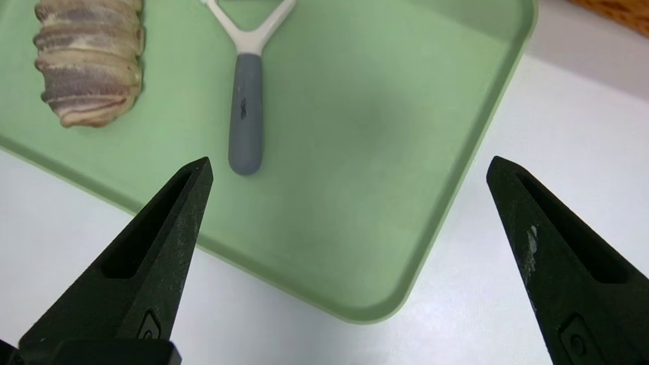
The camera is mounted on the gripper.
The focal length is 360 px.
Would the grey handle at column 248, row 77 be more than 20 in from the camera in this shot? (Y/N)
N

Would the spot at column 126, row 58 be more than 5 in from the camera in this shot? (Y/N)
Y

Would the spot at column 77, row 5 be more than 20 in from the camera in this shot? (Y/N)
N

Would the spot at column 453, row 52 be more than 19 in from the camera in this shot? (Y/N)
N

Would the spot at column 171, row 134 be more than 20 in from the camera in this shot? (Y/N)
N

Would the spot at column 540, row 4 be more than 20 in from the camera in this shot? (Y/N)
N

